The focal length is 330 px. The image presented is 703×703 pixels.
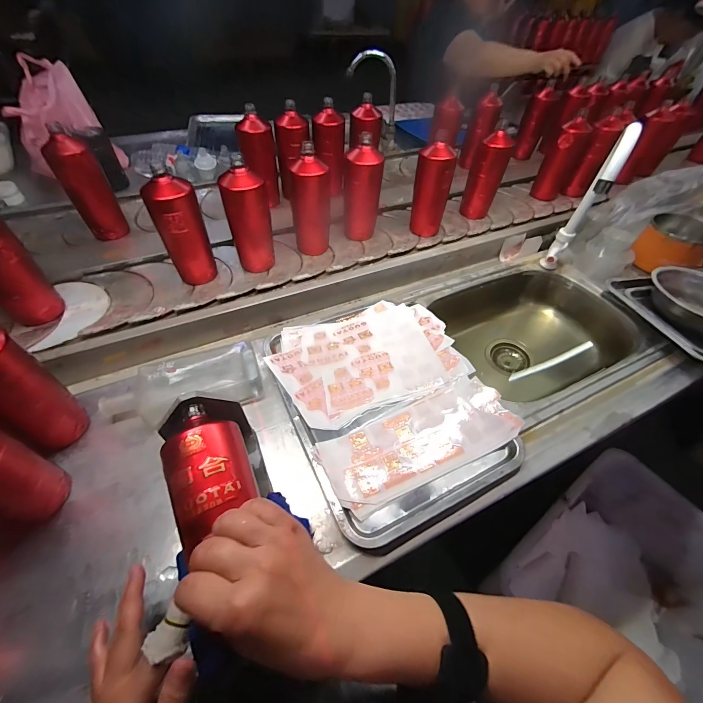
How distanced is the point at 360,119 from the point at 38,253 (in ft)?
2.61

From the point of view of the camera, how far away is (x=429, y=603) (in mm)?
245

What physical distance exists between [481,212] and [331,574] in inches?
34.80

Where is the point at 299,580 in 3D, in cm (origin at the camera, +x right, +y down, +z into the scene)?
(-3.4, 15.1, 21.6)

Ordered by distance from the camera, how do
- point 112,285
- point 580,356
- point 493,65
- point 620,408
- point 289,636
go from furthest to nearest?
point 493,65, point 580,356, point 112,285, point 620,408, point 289,636

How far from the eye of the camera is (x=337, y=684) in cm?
32.1

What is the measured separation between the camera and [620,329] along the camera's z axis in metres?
0.69

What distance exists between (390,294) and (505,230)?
364 mm

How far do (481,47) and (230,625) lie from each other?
1773mm

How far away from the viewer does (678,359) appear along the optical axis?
0.59 m

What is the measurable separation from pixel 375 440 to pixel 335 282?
351mm

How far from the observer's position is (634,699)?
0.709 ft

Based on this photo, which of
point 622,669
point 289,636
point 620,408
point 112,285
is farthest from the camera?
point 112,285

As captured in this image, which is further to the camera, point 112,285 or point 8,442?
point 112,285

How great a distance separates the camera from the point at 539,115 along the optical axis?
41.52 inches

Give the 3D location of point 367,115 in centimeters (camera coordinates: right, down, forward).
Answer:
(4.1, -59.4, 82.5)

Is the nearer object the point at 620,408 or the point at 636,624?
the point at 620,408

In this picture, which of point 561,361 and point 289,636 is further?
point 561,361

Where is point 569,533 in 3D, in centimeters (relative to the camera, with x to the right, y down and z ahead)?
(64.3, 53.5, 96.6)

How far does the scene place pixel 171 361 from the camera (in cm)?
50.9

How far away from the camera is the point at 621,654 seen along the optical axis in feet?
0.78

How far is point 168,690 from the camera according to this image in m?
0.24

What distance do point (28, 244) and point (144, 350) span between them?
17.28 inches
